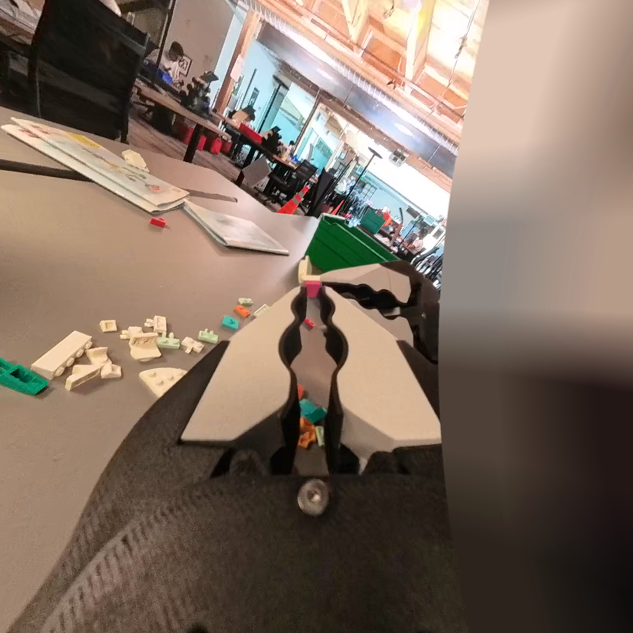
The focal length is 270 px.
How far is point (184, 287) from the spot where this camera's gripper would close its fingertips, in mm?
187

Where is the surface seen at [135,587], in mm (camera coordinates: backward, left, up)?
(-40, 27, -41)

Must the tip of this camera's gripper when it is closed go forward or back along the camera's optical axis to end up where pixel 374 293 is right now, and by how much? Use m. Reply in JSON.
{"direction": "forward", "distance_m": 0.032}

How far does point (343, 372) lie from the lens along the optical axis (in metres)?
0.082

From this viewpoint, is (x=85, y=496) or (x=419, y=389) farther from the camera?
(x=85, y=496)

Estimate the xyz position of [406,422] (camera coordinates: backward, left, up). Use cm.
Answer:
(-6.8, -2.3, -2.7)

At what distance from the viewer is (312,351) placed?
1.054 feet

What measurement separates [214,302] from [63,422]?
0.549 feet

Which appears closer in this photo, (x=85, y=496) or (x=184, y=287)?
(x=85, y=496)

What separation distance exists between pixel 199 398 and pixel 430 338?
198 mm

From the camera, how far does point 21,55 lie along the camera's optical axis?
4.265 ft

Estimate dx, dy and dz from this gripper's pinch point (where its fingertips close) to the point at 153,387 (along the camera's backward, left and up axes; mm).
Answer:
(-21, 106, -62)

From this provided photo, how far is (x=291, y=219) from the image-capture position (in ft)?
2.875

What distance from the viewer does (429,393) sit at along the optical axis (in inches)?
3.00

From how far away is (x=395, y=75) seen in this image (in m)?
4.910

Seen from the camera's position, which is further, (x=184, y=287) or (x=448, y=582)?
(x=184, y=287)

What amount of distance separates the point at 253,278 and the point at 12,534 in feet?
1.033

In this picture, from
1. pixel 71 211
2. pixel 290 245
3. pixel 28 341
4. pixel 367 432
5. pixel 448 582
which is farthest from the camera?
pixel 290 245

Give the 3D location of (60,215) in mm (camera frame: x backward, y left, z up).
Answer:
(-255, 246, 97)

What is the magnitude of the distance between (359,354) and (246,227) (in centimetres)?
50.2

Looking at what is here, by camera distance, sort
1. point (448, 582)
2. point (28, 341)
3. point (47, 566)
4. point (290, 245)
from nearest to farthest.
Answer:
point (448, 582) < point (47, 566) < point (28, 341) < point (290, 245)

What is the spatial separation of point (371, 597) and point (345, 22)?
7.357 metres

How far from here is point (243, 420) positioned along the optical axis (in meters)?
0.068

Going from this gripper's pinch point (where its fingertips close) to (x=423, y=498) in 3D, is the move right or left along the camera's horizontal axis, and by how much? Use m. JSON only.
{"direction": "right", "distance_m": 0.020}

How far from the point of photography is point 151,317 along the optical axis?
0.221 m

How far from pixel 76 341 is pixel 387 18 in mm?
6380

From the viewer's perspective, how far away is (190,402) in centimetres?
7.2
